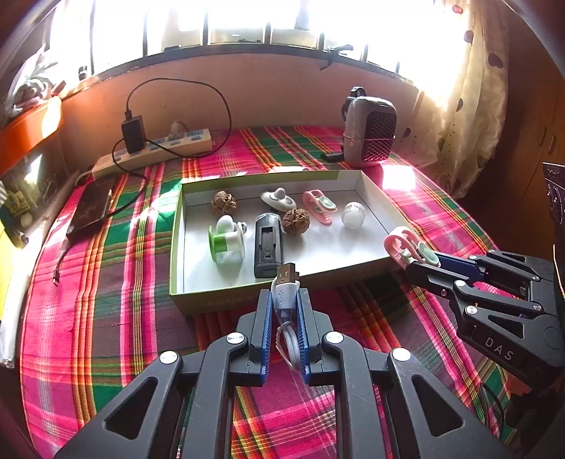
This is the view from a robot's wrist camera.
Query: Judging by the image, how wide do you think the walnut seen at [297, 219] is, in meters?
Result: ~0.027 m.
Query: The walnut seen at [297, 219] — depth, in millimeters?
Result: ~219 mm.
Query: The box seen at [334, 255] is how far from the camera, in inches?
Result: ~8.6 in.
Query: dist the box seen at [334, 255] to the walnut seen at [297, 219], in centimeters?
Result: ~5.4 cm.
